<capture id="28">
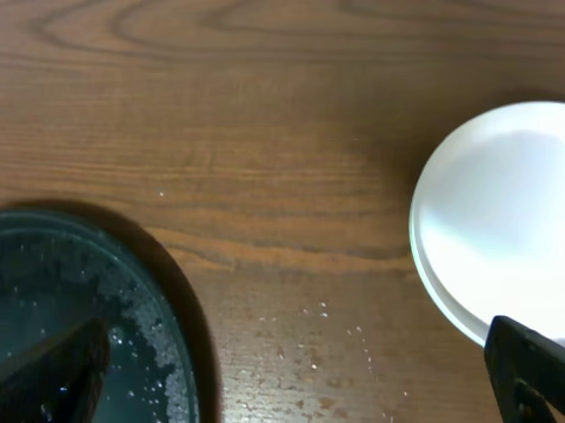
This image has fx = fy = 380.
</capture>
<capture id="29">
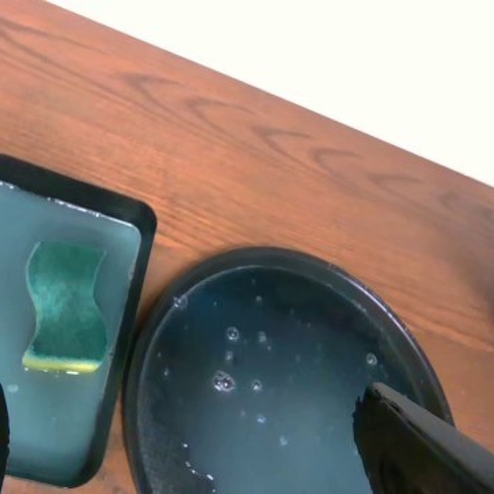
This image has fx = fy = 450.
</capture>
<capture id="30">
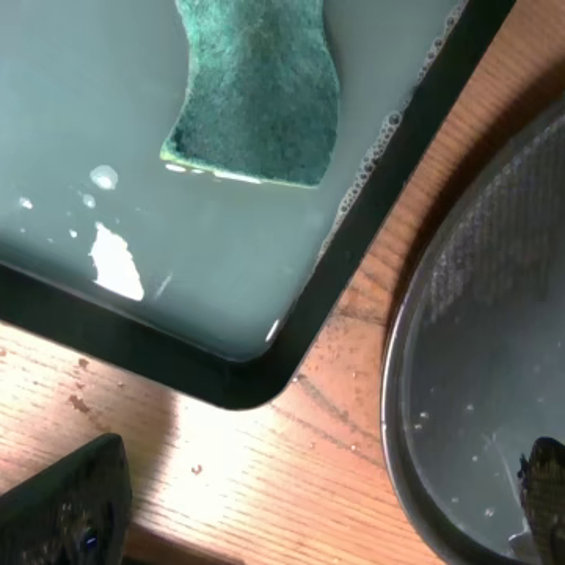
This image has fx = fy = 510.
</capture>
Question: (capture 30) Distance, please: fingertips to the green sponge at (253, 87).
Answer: 151 mm

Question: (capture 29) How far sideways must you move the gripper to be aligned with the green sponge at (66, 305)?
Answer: 104 mm left

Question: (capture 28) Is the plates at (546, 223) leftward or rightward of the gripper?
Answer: Right

